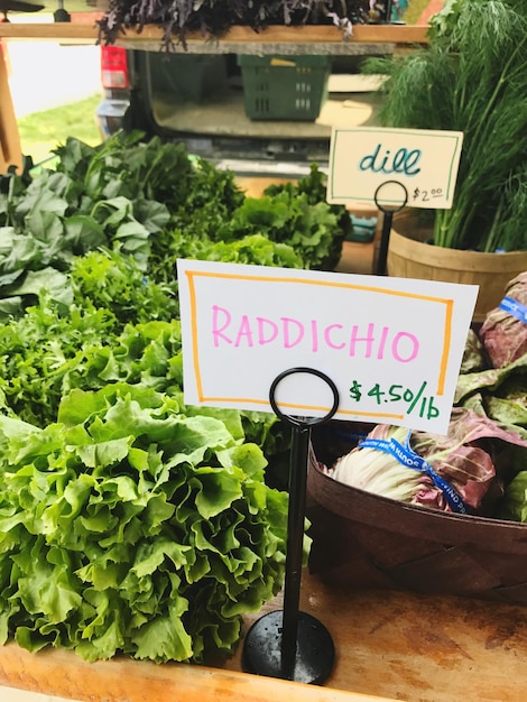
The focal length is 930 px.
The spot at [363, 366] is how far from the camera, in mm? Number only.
595

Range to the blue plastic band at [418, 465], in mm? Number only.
707

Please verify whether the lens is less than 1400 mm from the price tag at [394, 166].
yes

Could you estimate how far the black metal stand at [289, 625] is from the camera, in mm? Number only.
664

